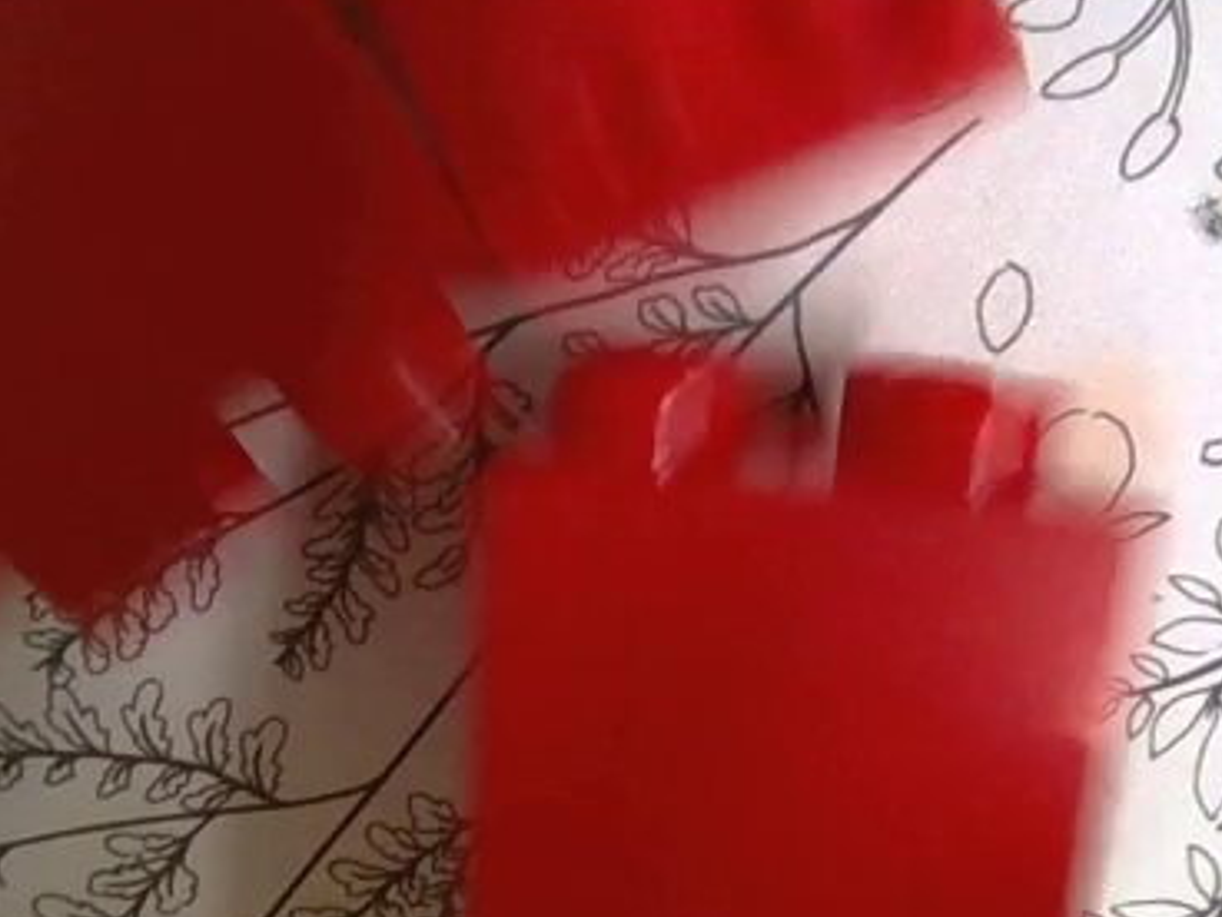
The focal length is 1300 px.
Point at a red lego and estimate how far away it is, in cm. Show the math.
Pixel: (778, 795)
Edge pixels: (473, 752), (1090, 789)
Size in the image = sqrt((1090 - 473)^2 + (789 - 752)^2) = 618 px
Actual size ≈ 3.5 cm
Depth = focal length * actual size / size in the image = 1300 * 3.5 / 618 = 7.4 cm
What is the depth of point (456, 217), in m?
0.07
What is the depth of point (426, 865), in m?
0.10
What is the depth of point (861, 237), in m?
0.09
